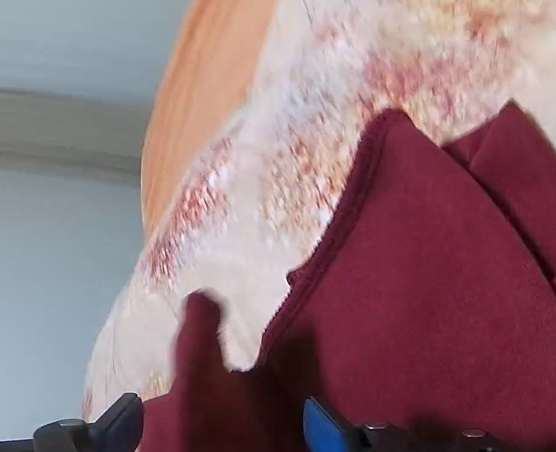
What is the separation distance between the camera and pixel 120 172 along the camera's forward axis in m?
2.556

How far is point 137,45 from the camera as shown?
2.167 metres

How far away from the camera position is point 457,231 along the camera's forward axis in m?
0.166

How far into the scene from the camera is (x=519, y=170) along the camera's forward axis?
0.497 ft

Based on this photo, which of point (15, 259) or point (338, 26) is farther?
point (15, 259)

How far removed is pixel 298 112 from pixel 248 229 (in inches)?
4.04

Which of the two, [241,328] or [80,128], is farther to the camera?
[80,128]

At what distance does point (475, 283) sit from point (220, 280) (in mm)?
254

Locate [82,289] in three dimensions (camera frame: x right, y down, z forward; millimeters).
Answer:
(-908, 278, 1923)

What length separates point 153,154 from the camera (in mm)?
1214

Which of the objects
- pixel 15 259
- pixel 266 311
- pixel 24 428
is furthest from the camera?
pixel 15 259

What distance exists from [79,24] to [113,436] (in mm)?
2409

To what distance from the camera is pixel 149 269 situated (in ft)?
1.658

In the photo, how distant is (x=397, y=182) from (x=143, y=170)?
120.0 centimetres

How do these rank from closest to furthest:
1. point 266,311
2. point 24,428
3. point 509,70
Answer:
point 509,70
point 266,311
point 24,428

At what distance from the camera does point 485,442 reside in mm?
78

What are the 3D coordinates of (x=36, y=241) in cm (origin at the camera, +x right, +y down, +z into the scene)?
(-120.0, 4.4, 199.5)

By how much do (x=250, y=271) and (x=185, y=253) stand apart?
0.103 meters

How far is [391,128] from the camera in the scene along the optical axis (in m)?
0.189

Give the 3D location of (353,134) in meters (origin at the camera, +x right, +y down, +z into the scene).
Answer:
(0.046, -0.055, 0.261)

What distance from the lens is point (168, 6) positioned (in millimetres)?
2093

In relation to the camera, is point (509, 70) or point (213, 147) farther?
point (213, 147)

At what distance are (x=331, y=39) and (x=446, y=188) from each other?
0.532ft
